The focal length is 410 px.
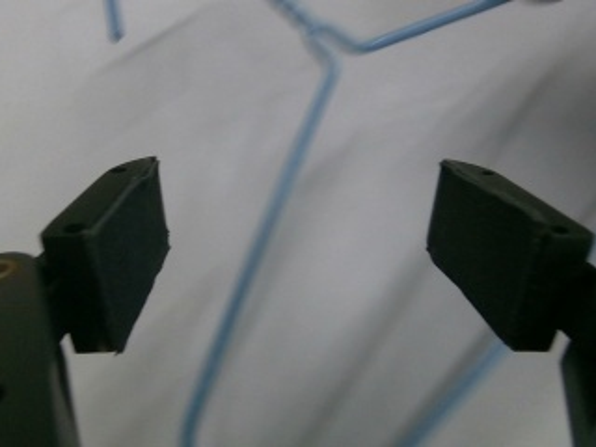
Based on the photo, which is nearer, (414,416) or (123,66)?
(414,416)

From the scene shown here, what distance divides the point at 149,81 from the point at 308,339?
0.448 feet

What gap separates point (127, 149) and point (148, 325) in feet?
0.248

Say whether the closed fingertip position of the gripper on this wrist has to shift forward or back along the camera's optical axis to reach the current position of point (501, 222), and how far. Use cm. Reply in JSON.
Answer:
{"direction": "back", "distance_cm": 1.8}

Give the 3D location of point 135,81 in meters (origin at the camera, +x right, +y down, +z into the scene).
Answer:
(-0.076, -0.066, 0.184)

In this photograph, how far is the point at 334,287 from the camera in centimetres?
16.3

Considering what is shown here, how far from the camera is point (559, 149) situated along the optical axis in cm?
21.1

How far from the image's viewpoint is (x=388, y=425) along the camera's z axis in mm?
147

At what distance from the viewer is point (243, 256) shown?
0.161m

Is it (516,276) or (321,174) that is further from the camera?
(321,174)

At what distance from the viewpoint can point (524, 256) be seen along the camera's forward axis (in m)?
0.083

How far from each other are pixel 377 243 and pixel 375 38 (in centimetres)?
11.7

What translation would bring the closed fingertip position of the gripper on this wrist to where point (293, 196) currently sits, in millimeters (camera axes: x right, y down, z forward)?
(-1, -7, 68)

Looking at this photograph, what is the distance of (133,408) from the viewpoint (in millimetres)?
135

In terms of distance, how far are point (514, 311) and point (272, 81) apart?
153 millimetres

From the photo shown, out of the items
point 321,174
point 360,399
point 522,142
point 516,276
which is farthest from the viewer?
point 522,142

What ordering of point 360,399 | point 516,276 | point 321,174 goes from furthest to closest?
point 321,174
point 360,399
point 516,276

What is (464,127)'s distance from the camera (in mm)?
206

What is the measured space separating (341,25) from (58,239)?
0.644ft

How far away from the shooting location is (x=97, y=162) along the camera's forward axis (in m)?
0.166

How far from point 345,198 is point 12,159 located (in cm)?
14.1

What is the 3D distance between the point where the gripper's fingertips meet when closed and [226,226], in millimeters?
64

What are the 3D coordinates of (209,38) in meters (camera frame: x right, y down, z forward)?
(-0.045, -0.093, 0.201)

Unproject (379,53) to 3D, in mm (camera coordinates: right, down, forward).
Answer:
(43, -90, 216)

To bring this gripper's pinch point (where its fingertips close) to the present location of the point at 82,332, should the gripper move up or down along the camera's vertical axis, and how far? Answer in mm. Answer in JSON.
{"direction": "down", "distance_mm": 26}

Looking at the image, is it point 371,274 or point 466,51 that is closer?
point 371,274

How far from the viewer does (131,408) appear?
0.134 m
